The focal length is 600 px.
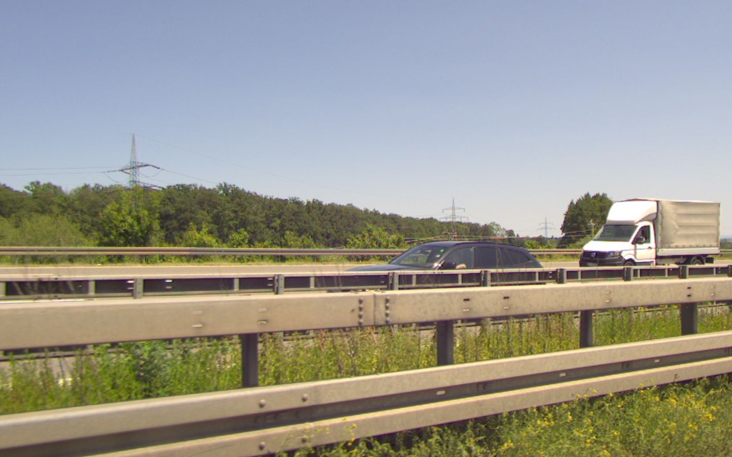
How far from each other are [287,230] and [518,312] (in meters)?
30.7

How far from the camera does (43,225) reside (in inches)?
1079

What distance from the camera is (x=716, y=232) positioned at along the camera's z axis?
87.2ft

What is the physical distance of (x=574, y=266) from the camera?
26.9 feet

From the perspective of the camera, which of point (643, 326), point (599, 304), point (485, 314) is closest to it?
point (485, 314)

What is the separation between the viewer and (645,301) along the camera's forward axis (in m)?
4.63

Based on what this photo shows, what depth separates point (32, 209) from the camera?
2932 cm

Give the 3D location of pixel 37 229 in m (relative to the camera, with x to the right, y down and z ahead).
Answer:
(-14.46, 0.03, 26.65)

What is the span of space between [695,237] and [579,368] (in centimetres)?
2533

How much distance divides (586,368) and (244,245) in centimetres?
2447

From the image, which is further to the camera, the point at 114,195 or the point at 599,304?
the point at 114,195

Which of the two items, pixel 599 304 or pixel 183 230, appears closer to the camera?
pixel 599 304

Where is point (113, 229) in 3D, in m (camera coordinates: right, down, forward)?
(-11.75, 0.04, 28.08)

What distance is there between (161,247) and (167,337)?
2425 centimetres

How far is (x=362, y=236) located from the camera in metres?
37.7

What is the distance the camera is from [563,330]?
6.12 meters

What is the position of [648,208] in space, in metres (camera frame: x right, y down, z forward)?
(12.01, -0.83, 25.38)

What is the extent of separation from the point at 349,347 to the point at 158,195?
2545 centimetres

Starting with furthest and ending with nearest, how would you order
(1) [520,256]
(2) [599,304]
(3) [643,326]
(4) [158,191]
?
(4) [158,191], (1) [520,256], (3) [643,326], (2) [599,304]

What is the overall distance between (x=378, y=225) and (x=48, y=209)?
18956 millimetres

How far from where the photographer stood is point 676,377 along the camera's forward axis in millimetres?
4451

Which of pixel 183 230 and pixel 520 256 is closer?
pixel 520 256

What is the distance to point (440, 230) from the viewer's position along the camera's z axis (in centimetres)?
7946
